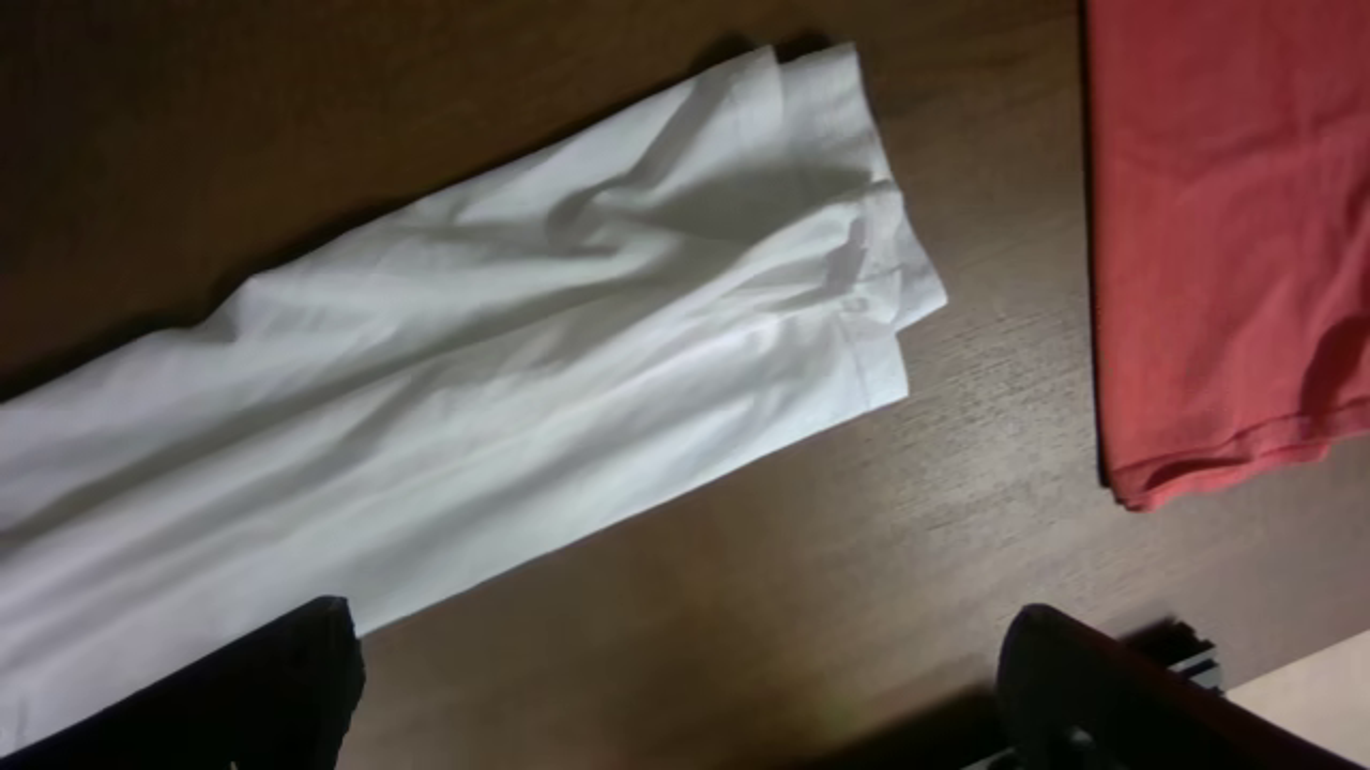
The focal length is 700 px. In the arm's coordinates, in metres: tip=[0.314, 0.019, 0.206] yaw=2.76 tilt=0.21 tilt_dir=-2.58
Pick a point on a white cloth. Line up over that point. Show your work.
White cloth: pixel (615, 317)
Spot straight below the gripper: (621, 335)
Offset right in the picture ≈ -0.002 m
Offset up in the picture ≈ 0.009 m
Picture right, in the arm's axes = (cos(yaw), sin(yaw)) = (cos(2.76), sin(2.76)) = (-0.928, 0.372)
Picture up, in the arm's axes = (-sin(yaw), cos(yaw)) = (-0.372, -0.928)
Move = offset right × picture right + offset up × picture up = -0.002 × (-0.928, 0.372) + 0.009 × (-0.372, -0.928) = (-0.001, -0.009) m
Goal = tip + move = (0.314, 0.019) + (-0.001, -0.009) = (0.313, 0.010) m
Length of the move = √((-0.001)² + (-0.009)²) = 0.009 m
Lined up to begin with (within 0.02 m)? 0.009 < 0.02, so yes
